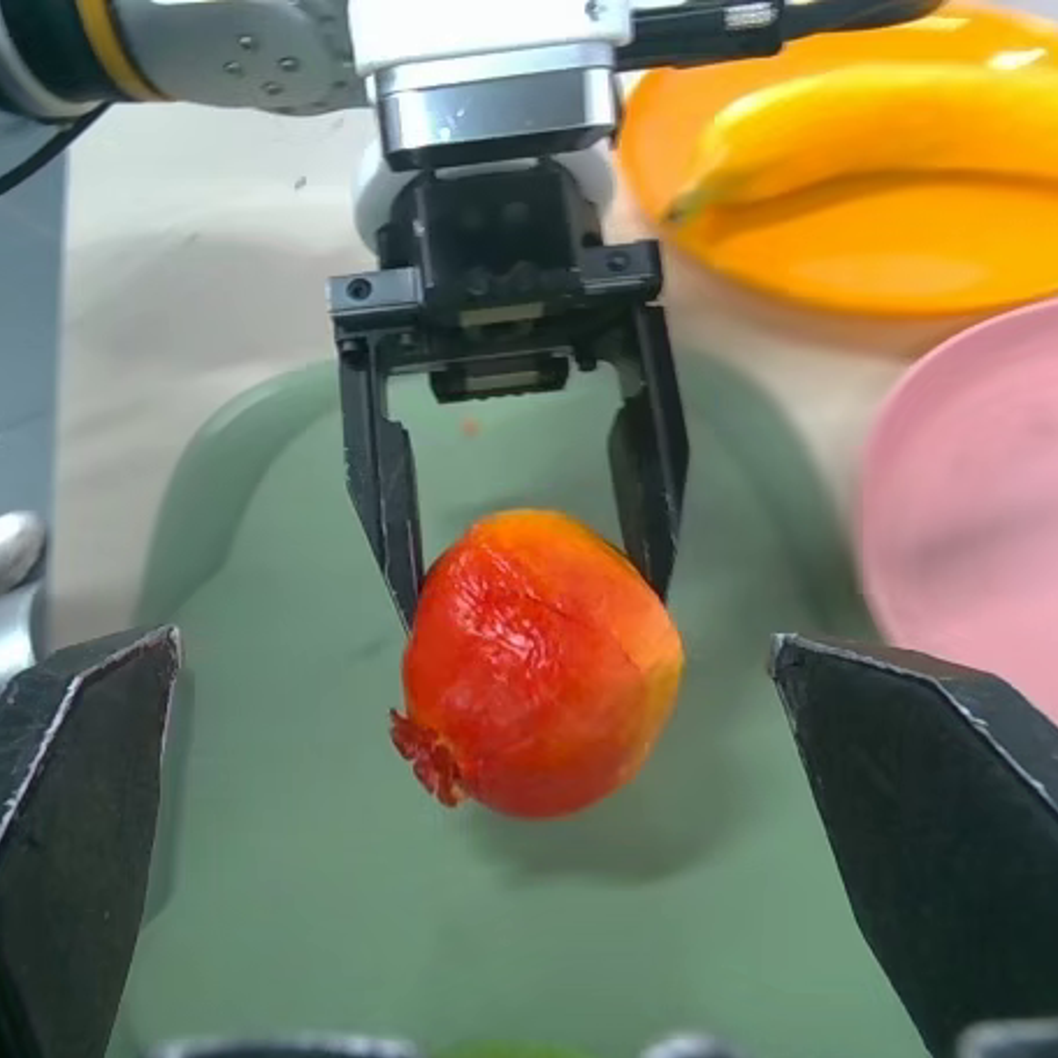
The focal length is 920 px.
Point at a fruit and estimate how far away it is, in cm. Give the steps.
Position in the image: (544, 660)
Edges: (513, 812), (571, 521)
Span in the image = √((571 − 513)² + (812 − 521)²) = 297 px
Physical span ≈ 6.2 cm
Distance = focal length × physical span ÷ span in the image = 920 × 6.2 ÷ 297 = 19.2 cm
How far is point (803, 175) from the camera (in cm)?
34.4
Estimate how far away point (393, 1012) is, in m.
0.206
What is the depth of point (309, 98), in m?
0.265
